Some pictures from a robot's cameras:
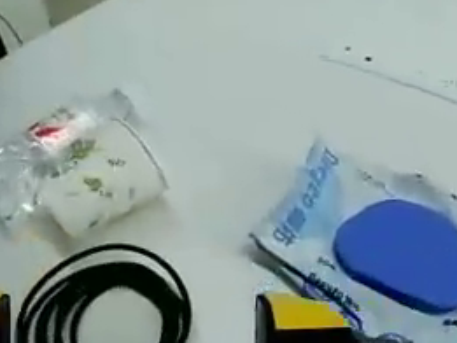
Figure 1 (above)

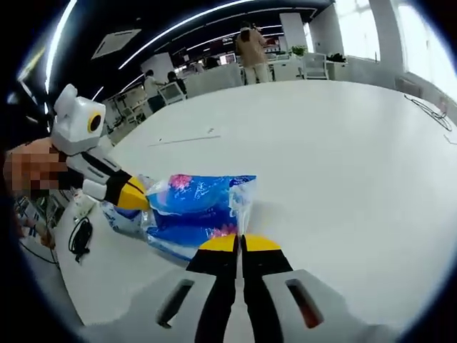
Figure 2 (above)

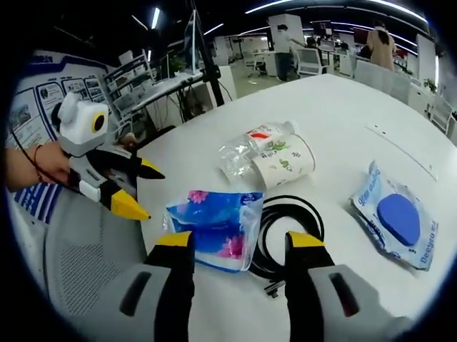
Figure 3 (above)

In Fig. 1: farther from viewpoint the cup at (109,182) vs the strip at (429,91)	the strip
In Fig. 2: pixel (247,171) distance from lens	10 in
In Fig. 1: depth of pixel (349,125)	14 in
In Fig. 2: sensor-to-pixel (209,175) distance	10 in
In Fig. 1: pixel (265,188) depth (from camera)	12 in
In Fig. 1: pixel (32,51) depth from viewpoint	20 in
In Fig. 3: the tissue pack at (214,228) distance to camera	6 in
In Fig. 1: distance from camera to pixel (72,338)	8 in
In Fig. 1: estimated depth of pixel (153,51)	19 in
